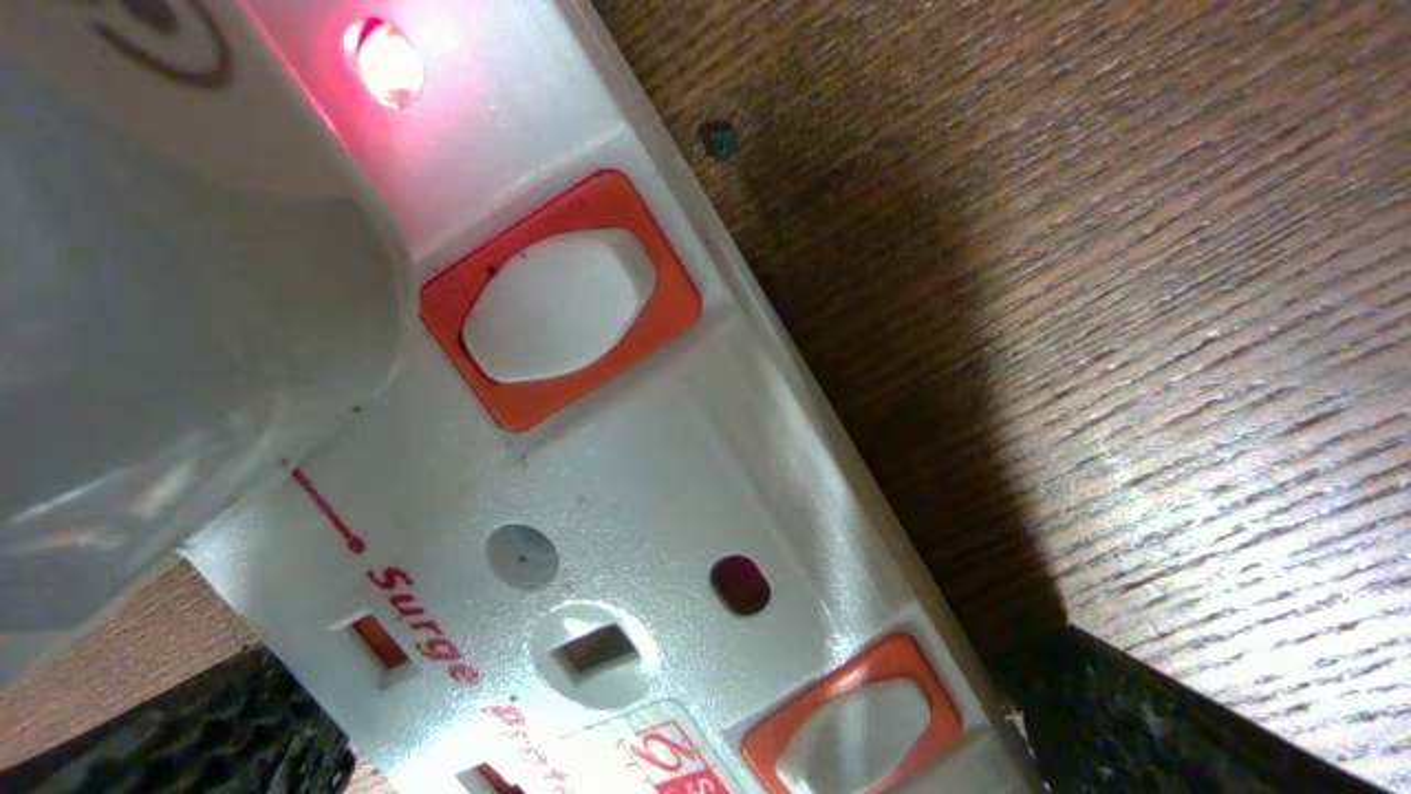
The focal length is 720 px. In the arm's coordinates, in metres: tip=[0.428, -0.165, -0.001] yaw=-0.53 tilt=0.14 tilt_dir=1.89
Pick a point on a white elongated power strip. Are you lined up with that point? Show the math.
White elongated power strip: pixel (580, 581)
Where the gripper would land: (697, 657)
Gap right in the picture ≈ -0.010 m
Gap up in the picture ≈ 0.024 m
Picture right, in the arm's axes = (cos(yaw), sin(yaw)) = (cos(-0.53), sin(-0.53)) = (0.863, -0.506)
Picture up, in the arm's axes = (-sin(yaw), cos(yaw)) = (0.506, 0.863)
Move = gap right × picture right + gap up × picture up = -0.010 × (0.863, -0.506) + 0.024 × (0.506, 0.863) = (0.004, 0.026) m
Goal = tip + move = (0.428, -0.165) + (0.004, 0.026) = (0.432, -0.139) m
Distance to move = √(0.004² + 0.026²) = 0.026 m
Lined up (within 0.02 m)? 0.026 ≥ 0.02, so no
